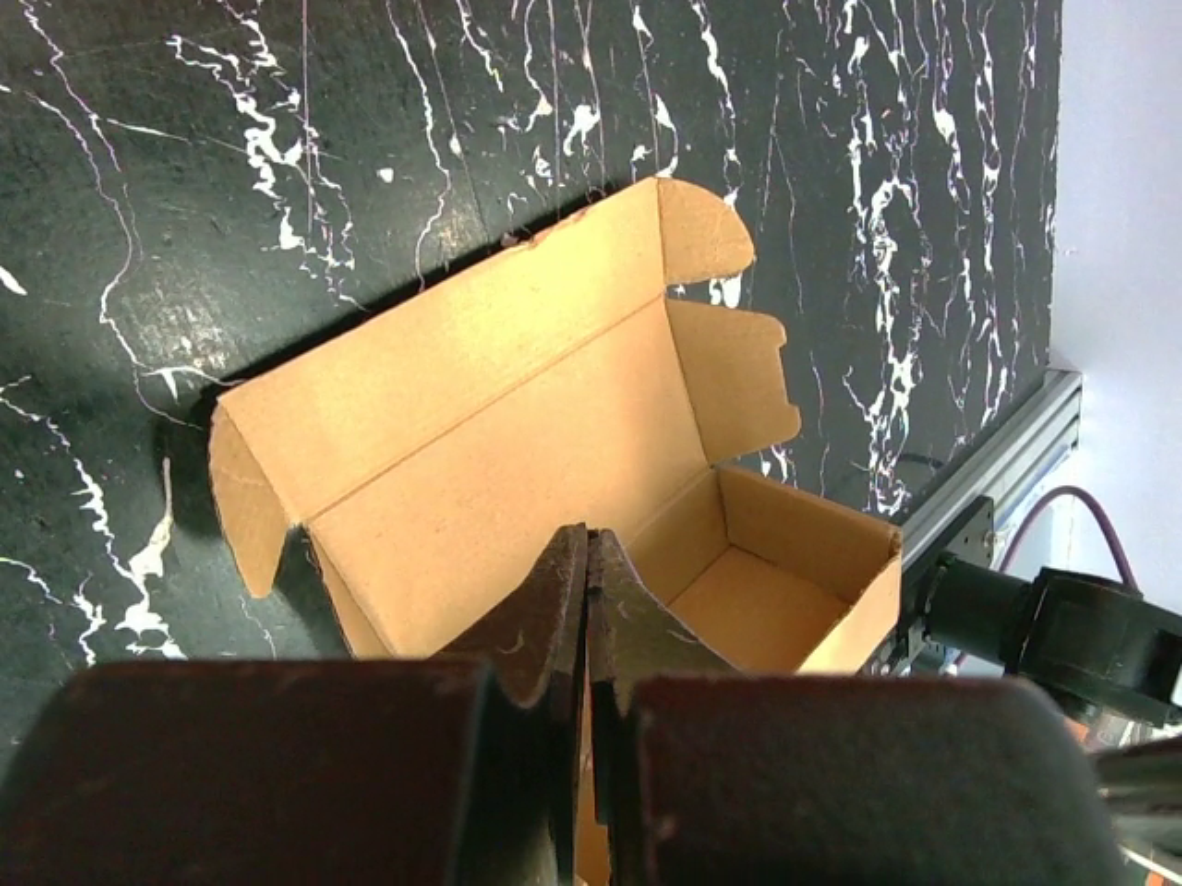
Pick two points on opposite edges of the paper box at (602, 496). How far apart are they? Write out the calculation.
Real span ≈ 19.8 cm
Opposite edges: (344, 626), (788, 404)
Apparent span = √((788 − 344)² + (626 − 404)²) = 496 px
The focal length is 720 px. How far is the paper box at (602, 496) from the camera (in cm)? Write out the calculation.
Depth = focal length × real span ÷ apparent span = 720 × 19.8 ÷ 496 = 28.7 cm
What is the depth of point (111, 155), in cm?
17.7
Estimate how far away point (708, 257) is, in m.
0.29
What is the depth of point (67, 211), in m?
0.17
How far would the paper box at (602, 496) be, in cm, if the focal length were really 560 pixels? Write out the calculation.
Depth = focal length × real span ÷ apparent span = 560 × 19.8 ÷ 496 = 22.4 cm
